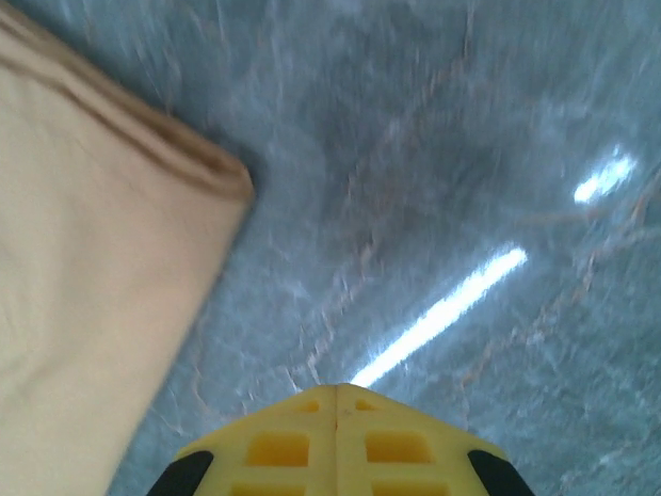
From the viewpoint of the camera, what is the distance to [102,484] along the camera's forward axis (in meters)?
0.183

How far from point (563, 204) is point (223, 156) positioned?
89 millimetres

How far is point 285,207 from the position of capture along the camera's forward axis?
11.6 cm

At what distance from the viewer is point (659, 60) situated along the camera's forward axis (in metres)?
0.088

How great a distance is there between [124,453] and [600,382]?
178 mm

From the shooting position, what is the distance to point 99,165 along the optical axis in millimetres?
121

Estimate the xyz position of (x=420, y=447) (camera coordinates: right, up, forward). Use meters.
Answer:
(0.015, -0.034, 0.070)

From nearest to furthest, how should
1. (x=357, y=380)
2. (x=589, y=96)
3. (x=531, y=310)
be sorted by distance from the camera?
(x=589, y=96), (x=531, y=310), (x=357, y=380)

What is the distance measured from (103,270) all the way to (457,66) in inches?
4.76

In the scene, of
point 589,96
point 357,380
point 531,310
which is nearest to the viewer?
point 589,96

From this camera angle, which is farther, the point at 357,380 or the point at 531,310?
the point at 357,380

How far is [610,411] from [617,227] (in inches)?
2.38

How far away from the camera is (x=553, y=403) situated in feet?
0.416

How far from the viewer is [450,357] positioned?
0.127 m

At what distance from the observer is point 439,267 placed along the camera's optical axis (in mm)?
115

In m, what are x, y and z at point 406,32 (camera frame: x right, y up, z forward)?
(0.017, 0.049, 0.094)

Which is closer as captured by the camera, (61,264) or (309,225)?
(309,225)

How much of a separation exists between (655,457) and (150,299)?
0.168 m

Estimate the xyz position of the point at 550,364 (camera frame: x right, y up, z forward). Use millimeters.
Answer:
(65, -34, 122)

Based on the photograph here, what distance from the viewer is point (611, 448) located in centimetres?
13.0

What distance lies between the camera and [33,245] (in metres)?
0.136

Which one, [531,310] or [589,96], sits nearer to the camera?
[589,96]

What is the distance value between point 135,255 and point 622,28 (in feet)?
0.458
